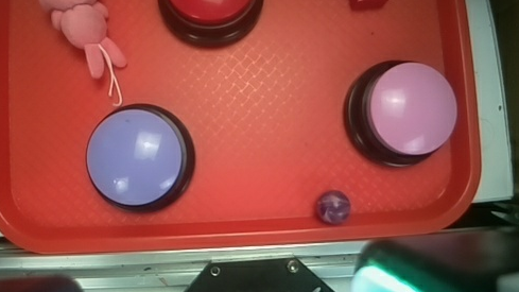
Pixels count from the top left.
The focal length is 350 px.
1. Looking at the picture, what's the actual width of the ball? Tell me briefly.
Measured across, the ball comes to 1.1 inches.
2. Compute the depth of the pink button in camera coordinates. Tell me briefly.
In this image, the depth of the pink button is roughly 10.3 inches.
